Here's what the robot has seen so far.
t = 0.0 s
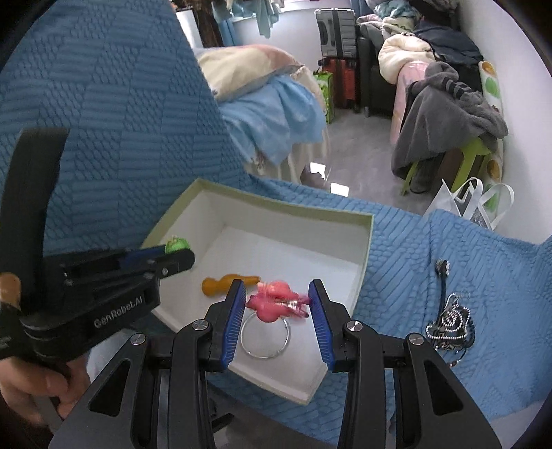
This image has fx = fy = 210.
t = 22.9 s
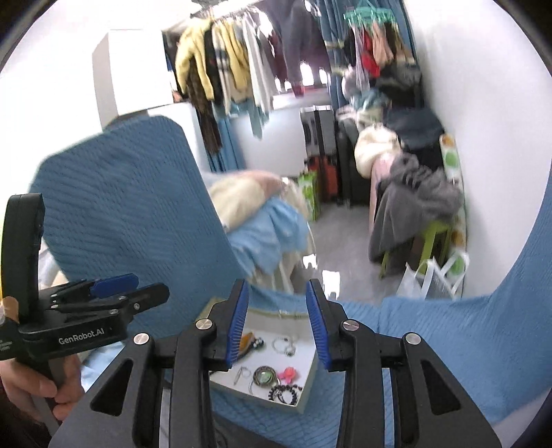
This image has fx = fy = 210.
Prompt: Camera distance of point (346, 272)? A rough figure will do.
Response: I'd estimate 1.12 m.

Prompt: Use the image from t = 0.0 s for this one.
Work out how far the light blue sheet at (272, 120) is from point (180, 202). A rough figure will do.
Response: They're about 0.31 m apart.

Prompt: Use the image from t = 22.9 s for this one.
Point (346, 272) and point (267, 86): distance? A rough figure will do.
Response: About 1.21 m, straight-line.

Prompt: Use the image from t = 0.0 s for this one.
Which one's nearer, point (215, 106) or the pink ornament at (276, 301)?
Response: The pink ornament at (276, 301) is nearer.

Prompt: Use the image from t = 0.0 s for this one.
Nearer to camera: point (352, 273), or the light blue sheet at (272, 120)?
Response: Point (352, 273) is closer to the camera.

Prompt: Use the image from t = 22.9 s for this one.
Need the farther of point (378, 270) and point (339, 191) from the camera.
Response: Point (339, 191) lies farther out.

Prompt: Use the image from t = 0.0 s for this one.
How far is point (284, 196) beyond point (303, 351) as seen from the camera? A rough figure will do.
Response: I'd say 0.16 m.

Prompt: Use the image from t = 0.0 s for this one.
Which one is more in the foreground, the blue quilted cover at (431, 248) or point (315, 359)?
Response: Point (315, 359) is closer to the camera.

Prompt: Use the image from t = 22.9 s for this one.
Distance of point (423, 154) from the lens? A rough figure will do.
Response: Roughly 0.84 m from the viewpoint.

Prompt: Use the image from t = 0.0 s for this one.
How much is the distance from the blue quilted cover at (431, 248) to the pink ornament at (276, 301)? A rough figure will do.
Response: roughly 0.28 m

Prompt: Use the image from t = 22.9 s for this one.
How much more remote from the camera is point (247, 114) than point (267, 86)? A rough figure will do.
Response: Around 1.06 m, I think.

